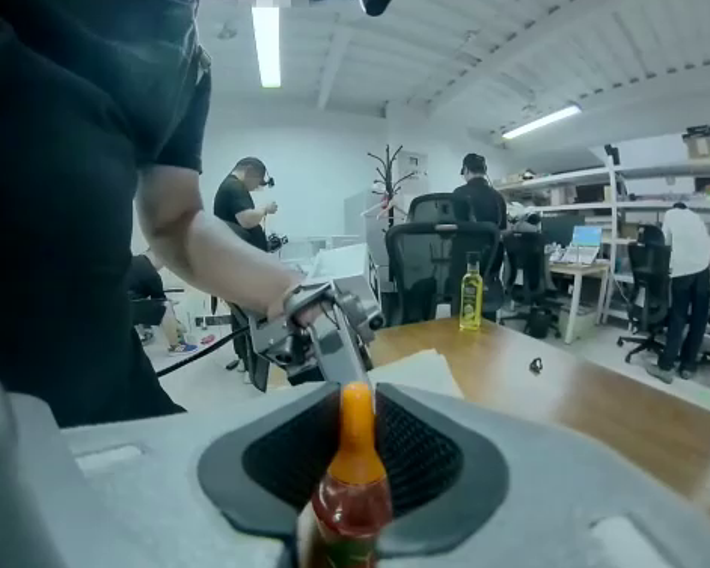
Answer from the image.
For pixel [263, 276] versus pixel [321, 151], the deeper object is pixel [321, 151].
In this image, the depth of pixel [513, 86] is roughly 178 centimeters.
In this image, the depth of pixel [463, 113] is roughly 246 centimeters.
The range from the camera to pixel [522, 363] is 43 centimeters.
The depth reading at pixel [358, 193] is 285 centimeters.
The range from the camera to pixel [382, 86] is 205 centimeters.
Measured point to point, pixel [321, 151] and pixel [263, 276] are 302 centimeters apart.
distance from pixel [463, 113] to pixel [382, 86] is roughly 125 centimeters
